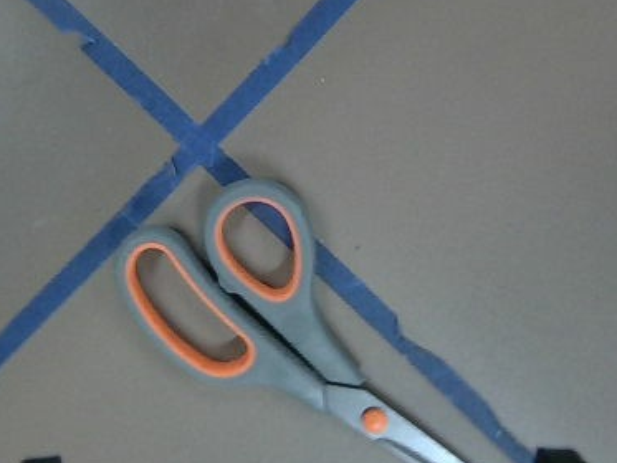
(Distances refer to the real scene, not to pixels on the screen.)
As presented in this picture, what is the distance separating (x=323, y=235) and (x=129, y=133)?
0.275 ft

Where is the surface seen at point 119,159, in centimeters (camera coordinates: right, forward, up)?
(-7.2, 28.7, 2.7)

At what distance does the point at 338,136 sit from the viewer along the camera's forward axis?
0.290 metres

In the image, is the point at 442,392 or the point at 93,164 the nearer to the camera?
the point at 93,164

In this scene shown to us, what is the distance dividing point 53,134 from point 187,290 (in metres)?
0.079

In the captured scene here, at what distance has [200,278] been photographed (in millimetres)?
292

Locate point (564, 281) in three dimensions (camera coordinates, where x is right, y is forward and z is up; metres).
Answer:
(0.099, 0.310, -0.019)

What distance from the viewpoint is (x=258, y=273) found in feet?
0.989

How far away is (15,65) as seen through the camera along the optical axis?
275 millimetres

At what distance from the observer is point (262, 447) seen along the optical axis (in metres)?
0.321

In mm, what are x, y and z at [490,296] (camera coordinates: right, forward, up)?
(70, 310, -25)

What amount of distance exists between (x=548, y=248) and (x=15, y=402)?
0.724 feet

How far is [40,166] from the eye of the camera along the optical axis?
28.5cm

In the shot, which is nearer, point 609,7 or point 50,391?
point 609,7

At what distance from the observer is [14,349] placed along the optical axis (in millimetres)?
303

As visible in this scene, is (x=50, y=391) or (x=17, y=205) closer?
(x=17, y=205)

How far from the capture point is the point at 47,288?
0.298 meters

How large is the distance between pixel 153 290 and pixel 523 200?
14.7 centimetres

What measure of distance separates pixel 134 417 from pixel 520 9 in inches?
8.56

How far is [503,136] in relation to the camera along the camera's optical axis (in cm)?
29.4

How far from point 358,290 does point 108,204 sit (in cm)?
10.3
